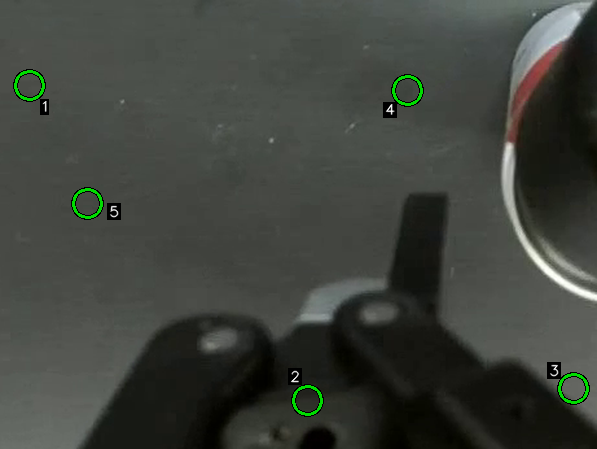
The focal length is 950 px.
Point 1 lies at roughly 36 centimetres from the camera.
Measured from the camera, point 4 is 33 centimetres away.
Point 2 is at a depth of 12 centimetres.
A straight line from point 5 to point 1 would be 5 centimetres long.
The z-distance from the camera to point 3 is 35 centimetres.
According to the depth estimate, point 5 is 37 centimetres from the camera.
